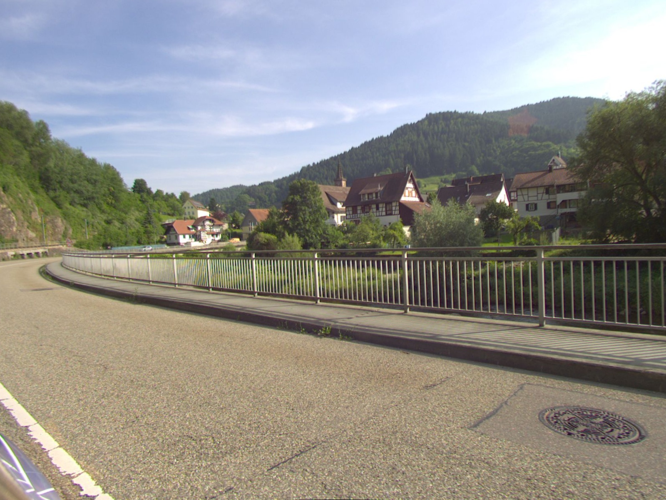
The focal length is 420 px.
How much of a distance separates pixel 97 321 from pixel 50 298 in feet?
23.5

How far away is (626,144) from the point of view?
3457 cm

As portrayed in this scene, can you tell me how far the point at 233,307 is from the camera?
367 inches

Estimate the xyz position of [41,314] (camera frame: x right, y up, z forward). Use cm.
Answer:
(-741, -158, 1070)

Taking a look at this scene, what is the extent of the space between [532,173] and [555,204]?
8304 mm

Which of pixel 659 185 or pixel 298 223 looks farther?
pixel 298 223

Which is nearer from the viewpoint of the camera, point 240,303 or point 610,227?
point 240,303

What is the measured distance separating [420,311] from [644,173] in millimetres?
39842

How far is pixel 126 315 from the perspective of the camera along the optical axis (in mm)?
10251

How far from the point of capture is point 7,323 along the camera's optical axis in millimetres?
9275

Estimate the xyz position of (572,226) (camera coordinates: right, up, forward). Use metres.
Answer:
(34.29, 3.32, 58.76)

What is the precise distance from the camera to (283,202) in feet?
217

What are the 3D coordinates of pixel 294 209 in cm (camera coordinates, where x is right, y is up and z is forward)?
(-639, 657, 6904)

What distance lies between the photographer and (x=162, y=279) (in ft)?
49.8

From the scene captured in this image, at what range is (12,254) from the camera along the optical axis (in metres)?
74.6

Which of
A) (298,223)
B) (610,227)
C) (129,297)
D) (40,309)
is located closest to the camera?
(40,309)

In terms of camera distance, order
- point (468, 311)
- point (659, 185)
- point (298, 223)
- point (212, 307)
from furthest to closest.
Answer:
point (298, 223), point (659, 185), point (212, 307), point (468, 311)

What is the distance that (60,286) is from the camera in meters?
20.0

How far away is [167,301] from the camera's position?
37.0ft

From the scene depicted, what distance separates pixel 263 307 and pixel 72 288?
45.6 feet

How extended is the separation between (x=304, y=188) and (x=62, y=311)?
56.9m

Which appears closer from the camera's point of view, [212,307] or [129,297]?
[212,307]

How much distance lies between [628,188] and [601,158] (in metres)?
4.62
